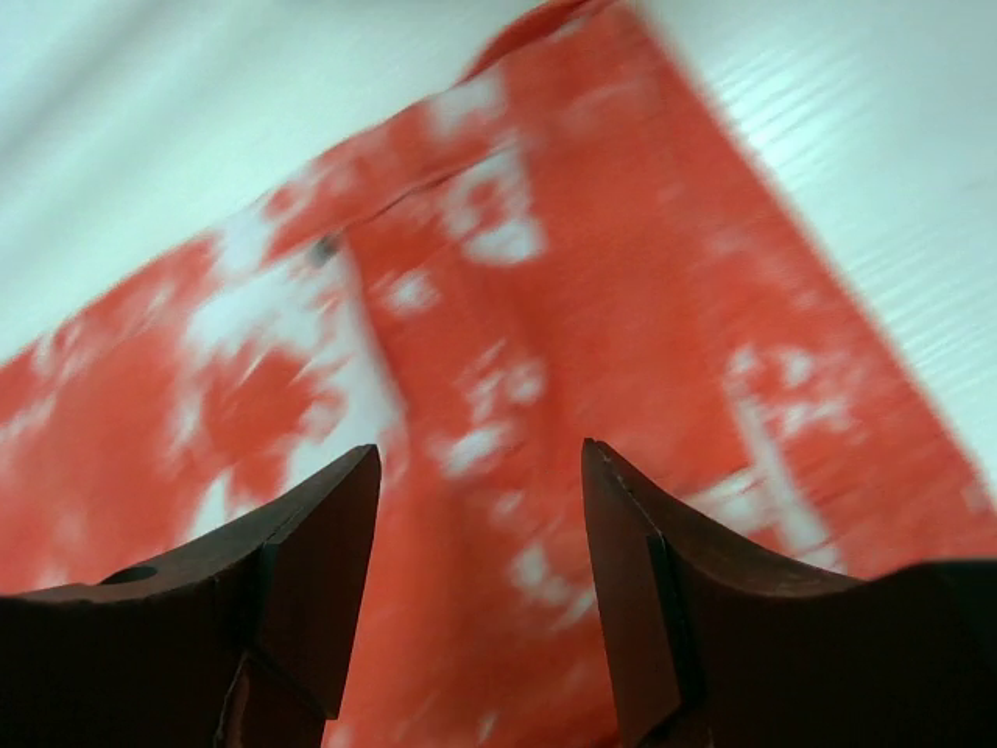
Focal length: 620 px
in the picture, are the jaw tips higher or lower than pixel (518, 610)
Higher.

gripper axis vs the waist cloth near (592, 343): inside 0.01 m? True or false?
False.

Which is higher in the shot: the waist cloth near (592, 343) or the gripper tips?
The waist cloth near (592, 343).

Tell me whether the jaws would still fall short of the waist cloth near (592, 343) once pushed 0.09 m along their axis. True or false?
False.

